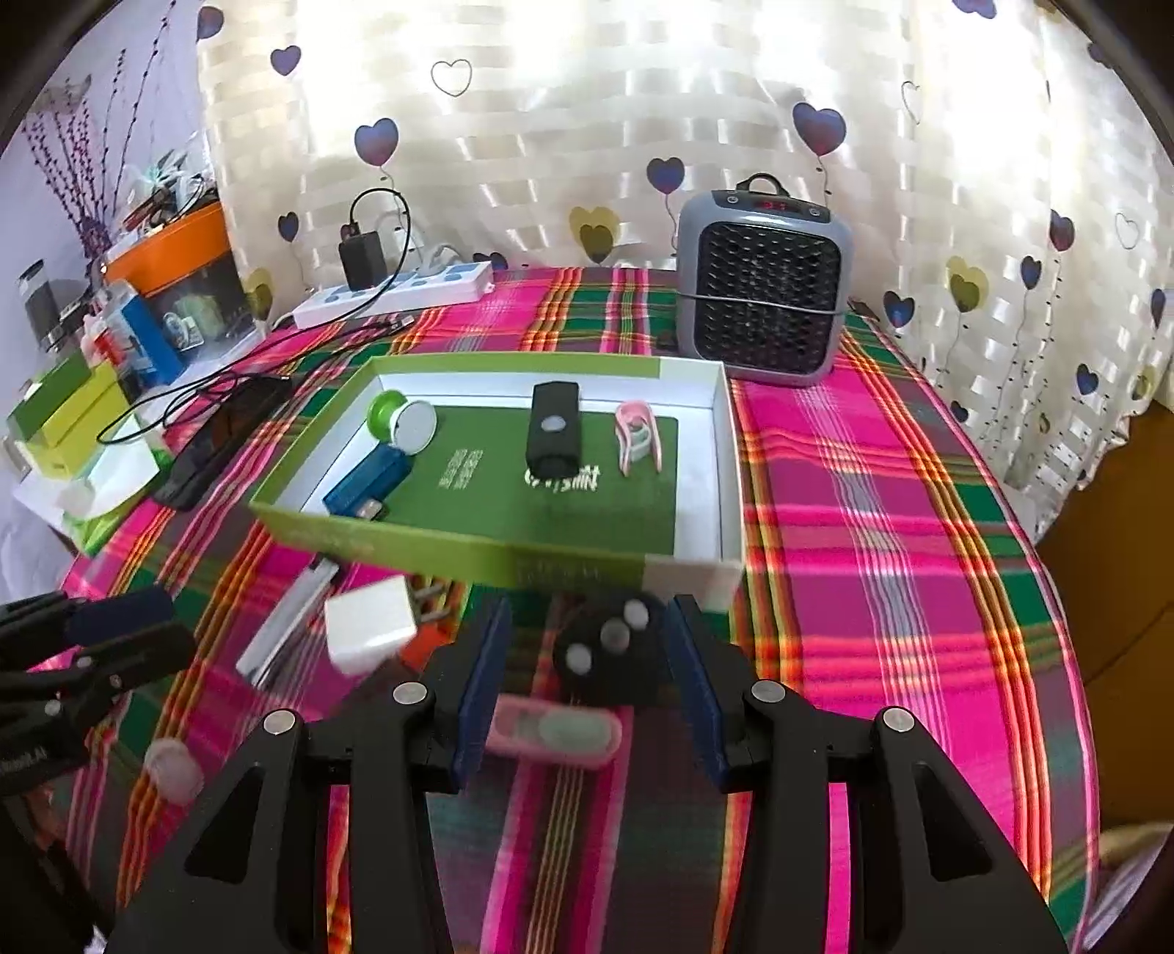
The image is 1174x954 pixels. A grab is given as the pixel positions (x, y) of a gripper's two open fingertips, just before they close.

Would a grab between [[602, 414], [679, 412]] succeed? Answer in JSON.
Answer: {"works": false, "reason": "misses"}

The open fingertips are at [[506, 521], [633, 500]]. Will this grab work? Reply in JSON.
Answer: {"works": false, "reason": "misses"}

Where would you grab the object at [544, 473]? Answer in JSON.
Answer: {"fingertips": [[517, 443], [599, 438]]}

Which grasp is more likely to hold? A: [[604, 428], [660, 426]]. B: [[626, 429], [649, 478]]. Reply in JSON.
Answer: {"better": "A", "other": "finger_hits_object"}

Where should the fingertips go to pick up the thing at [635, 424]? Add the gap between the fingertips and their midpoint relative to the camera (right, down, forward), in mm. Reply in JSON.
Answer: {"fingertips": [[597, 449], [672, 440]], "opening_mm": 44, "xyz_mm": [29, -27, 251]}

